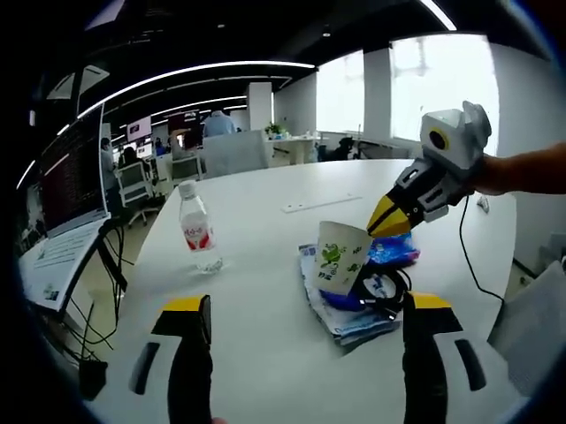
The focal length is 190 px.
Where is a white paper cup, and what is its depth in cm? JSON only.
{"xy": [344, 256], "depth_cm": 21.4}
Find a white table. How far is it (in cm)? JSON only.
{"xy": [257, 300], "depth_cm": 27.4}
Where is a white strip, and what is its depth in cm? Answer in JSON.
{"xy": [321, 204], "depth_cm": 59.8}
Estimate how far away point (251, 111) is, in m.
4.863
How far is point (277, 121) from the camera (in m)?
6.294
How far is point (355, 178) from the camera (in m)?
0.868
